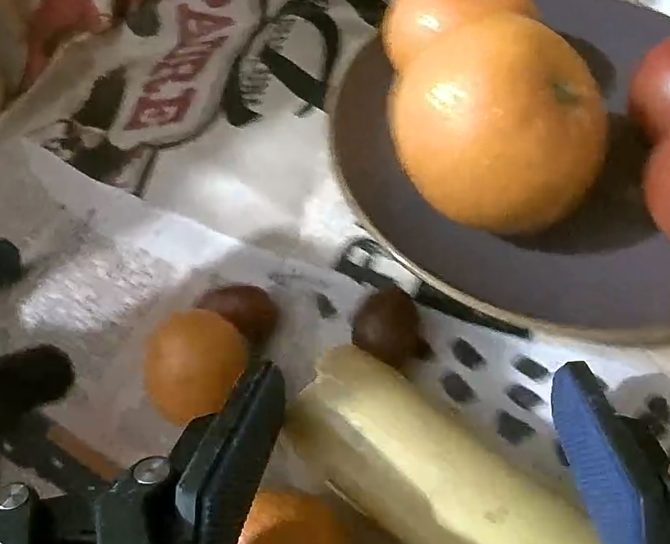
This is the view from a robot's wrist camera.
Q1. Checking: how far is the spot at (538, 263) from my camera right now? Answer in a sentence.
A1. The camera sees the spot at (538, 263) at a depth of 15.2cm.

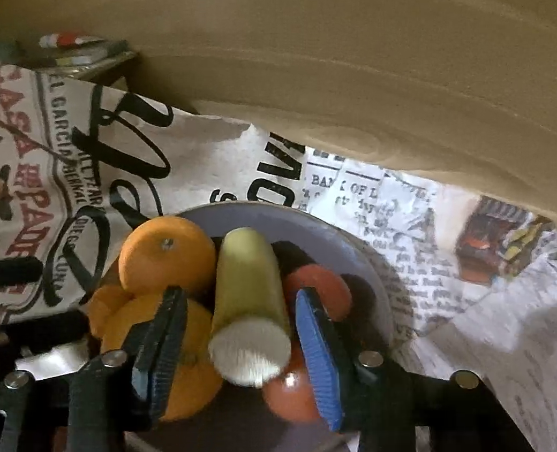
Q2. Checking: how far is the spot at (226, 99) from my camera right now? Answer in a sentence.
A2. The camera sees the spot at (226, 99) at a depth of 28.6cm.

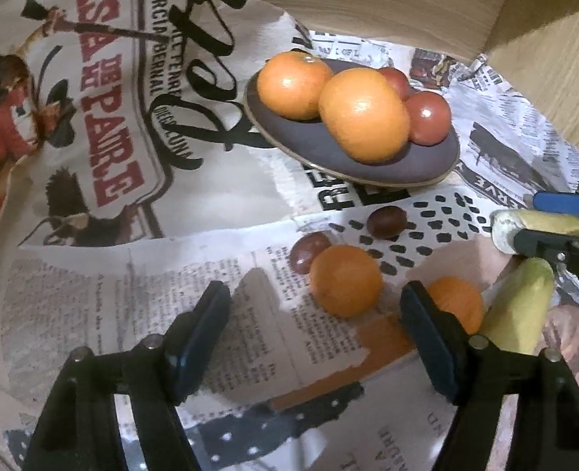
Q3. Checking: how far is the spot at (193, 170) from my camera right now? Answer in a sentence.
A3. The camera sees the spot at (193, 170) at a depth of 18.0cm.

